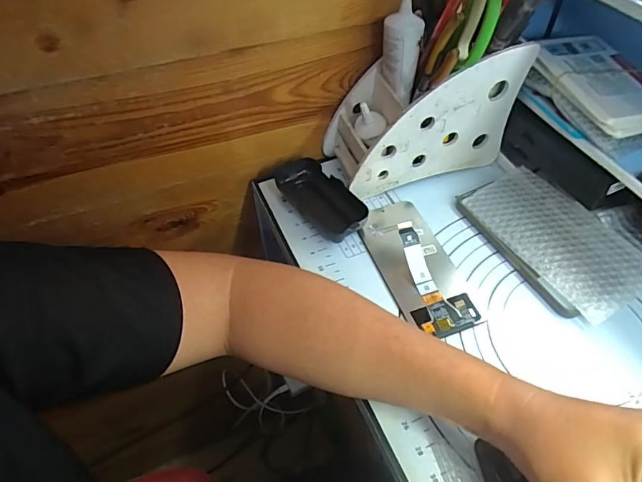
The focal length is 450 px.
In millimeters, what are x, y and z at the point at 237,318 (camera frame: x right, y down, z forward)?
(-63, 58, 341)

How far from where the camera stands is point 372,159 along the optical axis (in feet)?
1.439

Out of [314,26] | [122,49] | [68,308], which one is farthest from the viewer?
[314,26]

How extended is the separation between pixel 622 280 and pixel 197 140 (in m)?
0.412

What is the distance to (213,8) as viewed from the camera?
1.141 feet

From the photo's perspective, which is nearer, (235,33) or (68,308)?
(68,308)

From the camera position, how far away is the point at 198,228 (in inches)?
20.68

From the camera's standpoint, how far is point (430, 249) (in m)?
0.436

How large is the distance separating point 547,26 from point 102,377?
53.0 cm

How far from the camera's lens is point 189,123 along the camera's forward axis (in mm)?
421

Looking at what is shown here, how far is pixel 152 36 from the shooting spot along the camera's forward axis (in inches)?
13.97

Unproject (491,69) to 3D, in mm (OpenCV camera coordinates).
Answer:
(156, -156, 402)

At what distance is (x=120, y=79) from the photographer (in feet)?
1.206

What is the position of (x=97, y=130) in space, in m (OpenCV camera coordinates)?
(-0.192, -0.095, 0.392)

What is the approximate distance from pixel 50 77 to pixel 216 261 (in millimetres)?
186

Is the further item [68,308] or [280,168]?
[280,168]

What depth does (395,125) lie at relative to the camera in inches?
16.30

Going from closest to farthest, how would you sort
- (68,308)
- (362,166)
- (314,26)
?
(68,308) < (314,26) < (362,166)

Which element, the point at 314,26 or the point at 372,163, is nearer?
the point at 314,26

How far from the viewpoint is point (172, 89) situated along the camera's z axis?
391 mm

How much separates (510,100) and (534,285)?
0.612 feet

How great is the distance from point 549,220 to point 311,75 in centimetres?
27.3

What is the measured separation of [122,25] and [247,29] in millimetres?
95
